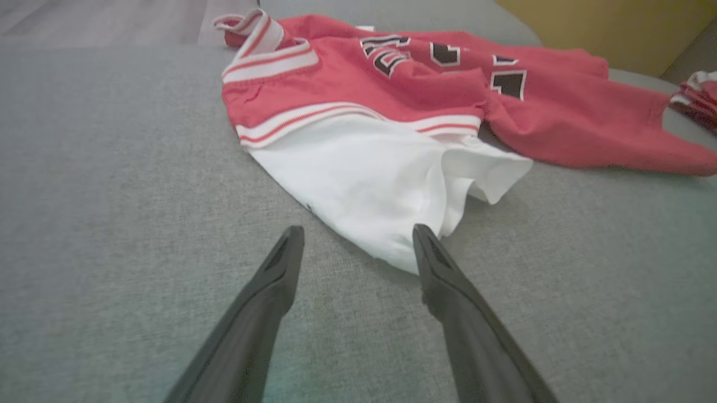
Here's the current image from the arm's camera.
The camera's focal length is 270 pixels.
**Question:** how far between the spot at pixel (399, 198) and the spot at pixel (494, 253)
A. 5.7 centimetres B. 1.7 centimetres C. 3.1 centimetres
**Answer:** A. 5.7 centimetres

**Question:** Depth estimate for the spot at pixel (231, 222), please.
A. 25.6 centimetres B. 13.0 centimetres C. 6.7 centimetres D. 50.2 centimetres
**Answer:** B. 13.0 centimetres

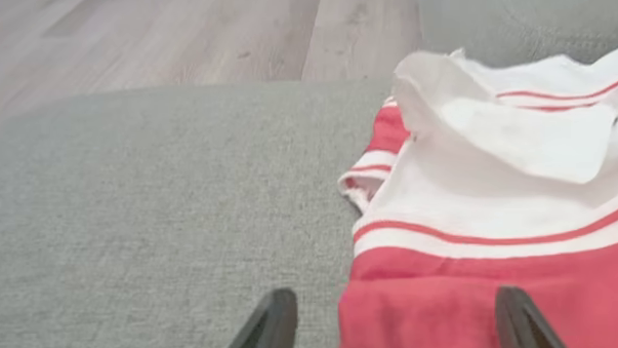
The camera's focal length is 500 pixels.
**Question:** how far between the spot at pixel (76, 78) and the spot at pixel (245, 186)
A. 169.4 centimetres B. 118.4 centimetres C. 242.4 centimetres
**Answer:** B. 118.4 centimetres

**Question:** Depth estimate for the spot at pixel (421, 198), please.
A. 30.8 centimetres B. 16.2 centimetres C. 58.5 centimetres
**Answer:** B. 16.2 centimetres

